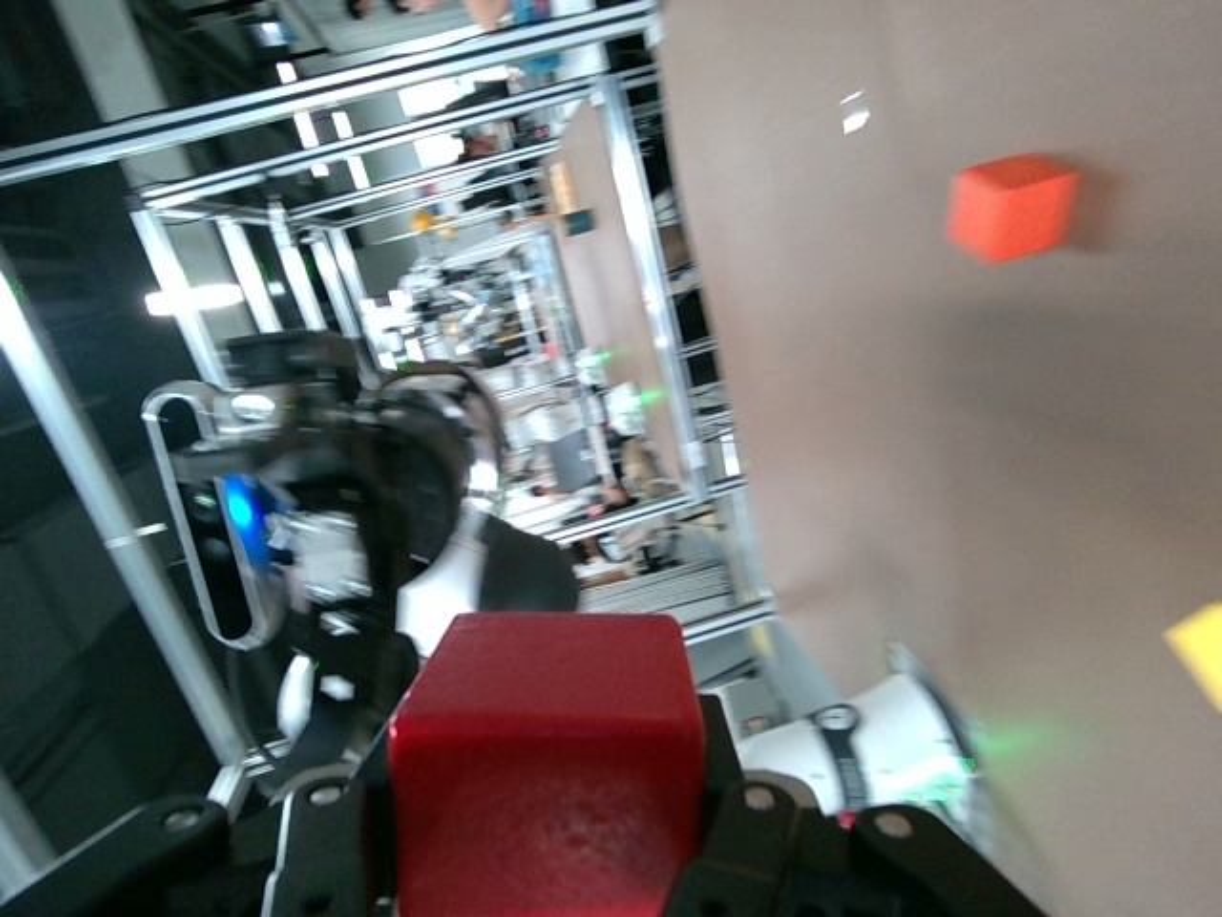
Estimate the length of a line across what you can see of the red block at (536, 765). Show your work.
True span ≈ 5.3 cm
Edges: (390, 765), (703, 765)
Span in the image = 703 − 390 = 313 px
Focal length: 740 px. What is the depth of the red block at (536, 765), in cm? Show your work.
Depth = focal length × true span ÷ span in the image = 740 × 5.3 ÷ 313 = 12.5 cm
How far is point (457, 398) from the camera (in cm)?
33.8
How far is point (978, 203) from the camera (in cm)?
49.3
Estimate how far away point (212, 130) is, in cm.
118.7
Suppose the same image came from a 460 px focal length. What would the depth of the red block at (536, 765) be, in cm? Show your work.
Depth = focal length × true span ÷ span in the image = 460 × 5.3 ÷ 313 = 7.8 cm
